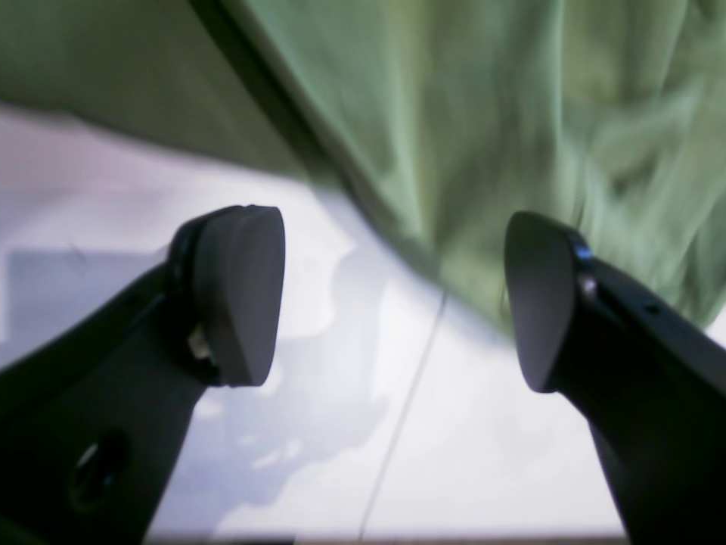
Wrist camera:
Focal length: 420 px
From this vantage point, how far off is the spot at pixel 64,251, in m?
It's about 0.142 meters away.
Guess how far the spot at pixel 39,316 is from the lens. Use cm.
About 14.4 centimeters from the camera.
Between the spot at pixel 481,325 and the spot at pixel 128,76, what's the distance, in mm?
About 182 millimeters.
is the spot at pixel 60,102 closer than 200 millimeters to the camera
yes
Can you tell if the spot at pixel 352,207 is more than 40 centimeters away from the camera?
no
